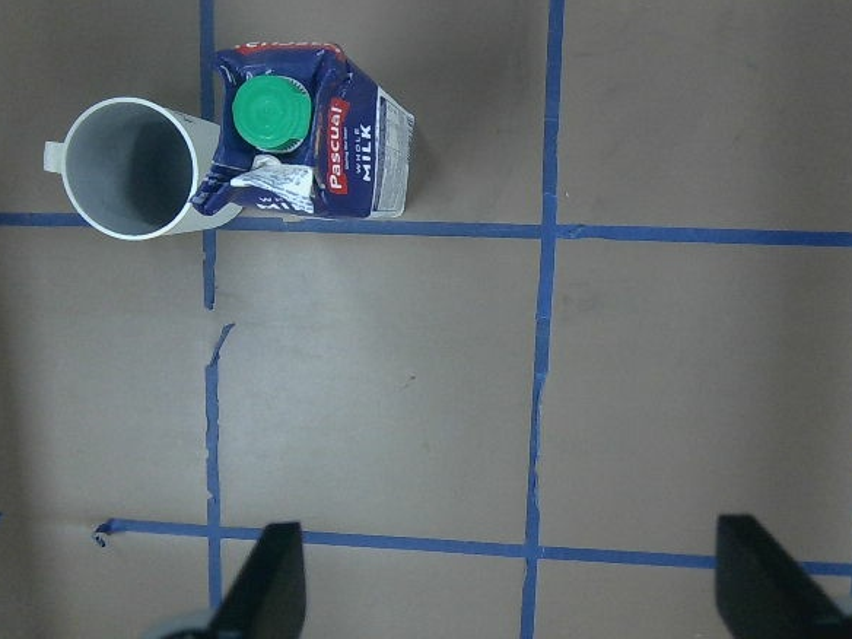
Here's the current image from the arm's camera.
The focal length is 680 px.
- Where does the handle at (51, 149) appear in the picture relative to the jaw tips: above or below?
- above
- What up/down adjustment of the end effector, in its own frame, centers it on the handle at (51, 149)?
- 11.4 centimetres up
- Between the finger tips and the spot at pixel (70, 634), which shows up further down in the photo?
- the spot at pixel (70, 634)
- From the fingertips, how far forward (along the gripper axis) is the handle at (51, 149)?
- 26.0 centimetres
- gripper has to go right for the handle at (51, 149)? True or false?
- false
